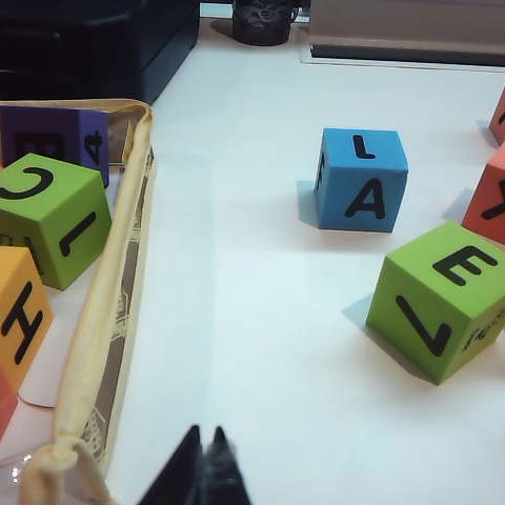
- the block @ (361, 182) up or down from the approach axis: down
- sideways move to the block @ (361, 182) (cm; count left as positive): -7.6
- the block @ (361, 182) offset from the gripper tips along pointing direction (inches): 8.7
